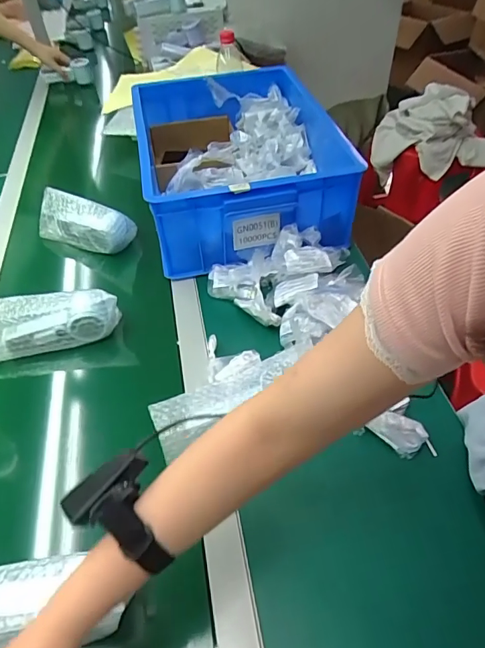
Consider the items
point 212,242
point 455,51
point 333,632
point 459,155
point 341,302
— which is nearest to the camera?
point 333,632

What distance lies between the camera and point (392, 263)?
26.2cm

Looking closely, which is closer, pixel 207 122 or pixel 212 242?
pixel 212 242

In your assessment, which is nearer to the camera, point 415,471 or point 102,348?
point 415,471

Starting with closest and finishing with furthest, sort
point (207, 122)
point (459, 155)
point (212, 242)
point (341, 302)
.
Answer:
1. point (341, 302)
2. point (212, 242)
3. point (207, 122)
4. point (459, 155)

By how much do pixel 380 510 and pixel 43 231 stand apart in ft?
2.472

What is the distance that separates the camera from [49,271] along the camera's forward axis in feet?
5.589

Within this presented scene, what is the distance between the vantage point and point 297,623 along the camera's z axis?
50.0 cm

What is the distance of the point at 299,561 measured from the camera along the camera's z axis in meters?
0.525

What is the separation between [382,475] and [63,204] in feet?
2.332

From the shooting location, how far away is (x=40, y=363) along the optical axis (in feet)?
2.278

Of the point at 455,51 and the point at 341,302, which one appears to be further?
the point at 455,51

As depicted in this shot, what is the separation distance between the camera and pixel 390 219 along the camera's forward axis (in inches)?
59.00

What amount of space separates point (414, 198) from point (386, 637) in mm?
1318

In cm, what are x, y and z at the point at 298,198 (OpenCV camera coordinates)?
(8.7, -19.3, 69.7)

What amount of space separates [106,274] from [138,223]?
0.122 meters

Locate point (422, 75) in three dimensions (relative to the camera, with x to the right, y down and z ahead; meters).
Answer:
(0.906, -1.250, 2.271)

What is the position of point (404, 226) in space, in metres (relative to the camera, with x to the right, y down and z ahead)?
(0.553, -0.333, 1.542)

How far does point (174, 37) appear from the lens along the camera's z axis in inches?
48.76

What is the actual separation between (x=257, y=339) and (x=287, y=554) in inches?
13.79

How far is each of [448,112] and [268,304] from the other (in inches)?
39.51

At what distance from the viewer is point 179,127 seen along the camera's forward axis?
1001mm

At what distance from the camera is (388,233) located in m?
1.528
